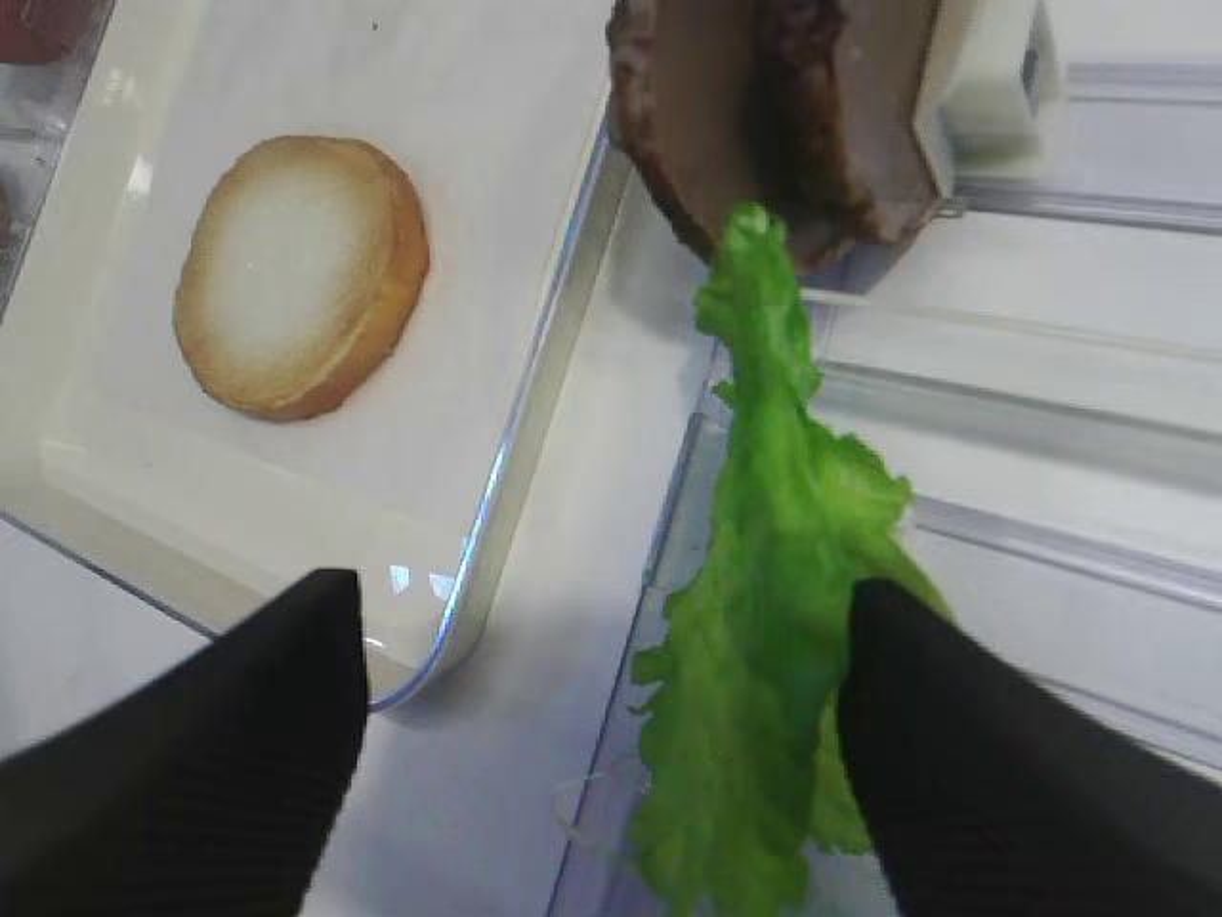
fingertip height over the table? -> 104 mm
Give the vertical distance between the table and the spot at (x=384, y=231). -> 21 mm
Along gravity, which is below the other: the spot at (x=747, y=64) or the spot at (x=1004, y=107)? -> the spot at (x=1004, y=107)
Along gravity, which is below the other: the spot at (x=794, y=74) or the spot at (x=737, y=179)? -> the spot at (x=737, y=179)
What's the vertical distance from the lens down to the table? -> 214 mm
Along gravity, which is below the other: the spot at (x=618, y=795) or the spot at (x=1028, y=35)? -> the spot at (x=618, y=795)
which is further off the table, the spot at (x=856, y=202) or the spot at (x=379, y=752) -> the spot at (x=856, y=202)
